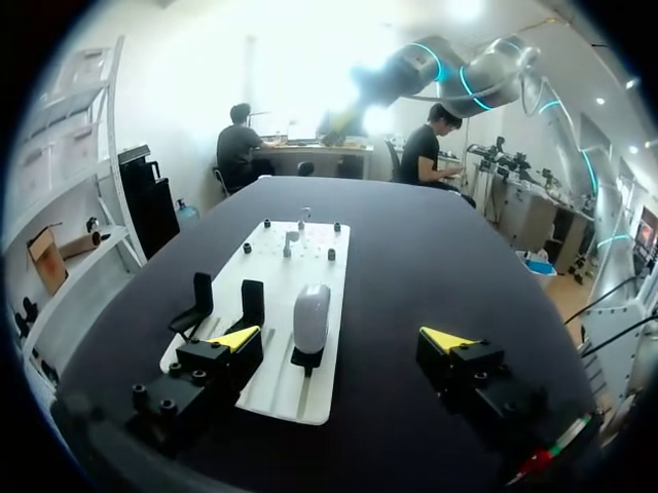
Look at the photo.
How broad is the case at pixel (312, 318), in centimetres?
Approximately 2.3 cm.
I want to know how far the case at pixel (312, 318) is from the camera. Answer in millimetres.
The camera is 136 mm from the case at pixel (312, 318).
